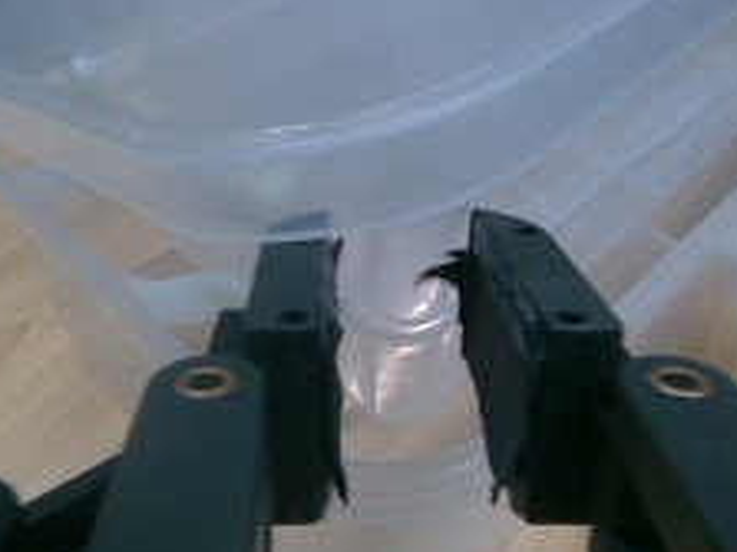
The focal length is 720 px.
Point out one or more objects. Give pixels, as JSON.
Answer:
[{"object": "box", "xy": [391, 365]}]

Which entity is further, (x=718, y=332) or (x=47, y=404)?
(x=718, y=332)

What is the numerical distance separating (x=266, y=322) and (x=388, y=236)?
0.035 m

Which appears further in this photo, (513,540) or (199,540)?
(513,540)

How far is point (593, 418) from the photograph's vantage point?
8.2cm

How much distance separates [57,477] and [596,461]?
0.656 feet

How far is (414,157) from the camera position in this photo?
110 millimetres

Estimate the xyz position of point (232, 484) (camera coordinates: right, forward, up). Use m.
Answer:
(-0.012, 0.061, -0.018)

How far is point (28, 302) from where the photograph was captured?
0.283 meters

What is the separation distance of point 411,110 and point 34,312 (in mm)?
222

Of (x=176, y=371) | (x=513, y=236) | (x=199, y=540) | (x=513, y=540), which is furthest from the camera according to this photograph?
(x=513, y=540)

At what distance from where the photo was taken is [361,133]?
0.108 meters

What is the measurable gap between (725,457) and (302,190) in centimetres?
6.6

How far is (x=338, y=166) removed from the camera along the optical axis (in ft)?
0.353

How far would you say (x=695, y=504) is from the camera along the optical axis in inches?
2.33

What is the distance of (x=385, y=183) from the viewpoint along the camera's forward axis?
0.110 metres

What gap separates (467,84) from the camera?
116mm

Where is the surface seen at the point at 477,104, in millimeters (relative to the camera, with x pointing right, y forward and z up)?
(17, 113, 27)
